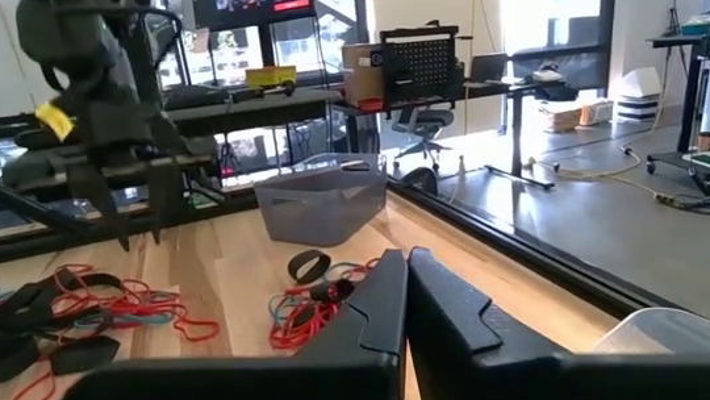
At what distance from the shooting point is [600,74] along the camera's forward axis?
4.850m

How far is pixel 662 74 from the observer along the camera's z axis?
4.835 metres

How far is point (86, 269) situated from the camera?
57.9 cm

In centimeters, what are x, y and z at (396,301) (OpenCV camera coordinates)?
(0.7, 1.8, 7.5)

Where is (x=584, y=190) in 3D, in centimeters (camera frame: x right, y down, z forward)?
(168.4, -7.3, 305.9)

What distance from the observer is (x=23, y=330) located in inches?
16.63

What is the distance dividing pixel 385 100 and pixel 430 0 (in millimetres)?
1714

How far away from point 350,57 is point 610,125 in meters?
3.640

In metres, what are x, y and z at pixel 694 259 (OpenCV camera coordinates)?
(1.673, 0.294, 2.027)

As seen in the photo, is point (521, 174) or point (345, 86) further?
point (521, 174)

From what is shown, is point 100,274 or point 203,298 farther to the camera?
point 100,274

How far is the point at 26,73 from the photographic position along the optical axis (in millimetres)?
2672

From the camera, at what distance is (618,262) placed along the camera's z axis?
82.09 inches

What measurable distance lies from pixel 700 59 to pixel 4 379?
4024 mm

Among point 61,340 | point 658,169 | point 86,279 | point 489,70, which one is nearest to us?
point 61,340

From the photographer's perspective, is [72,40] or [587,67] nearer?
[72,40]

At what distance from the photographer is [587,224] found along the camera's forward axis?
2.540 meters

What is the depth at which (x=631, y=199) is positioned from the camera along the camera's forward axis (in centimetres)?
280.5

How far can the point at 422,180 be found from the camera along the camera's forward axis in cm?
75.0

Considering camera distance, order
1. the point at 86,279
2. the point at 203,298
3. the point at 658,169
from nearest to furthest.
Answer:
the point at 203,298, the point at 86,279, the point at 658,169

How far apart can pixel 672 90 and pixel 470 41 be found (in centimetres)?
369.9

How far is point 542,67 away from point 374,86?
2.773 meters

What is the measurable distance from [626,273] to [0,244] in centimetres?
228.7
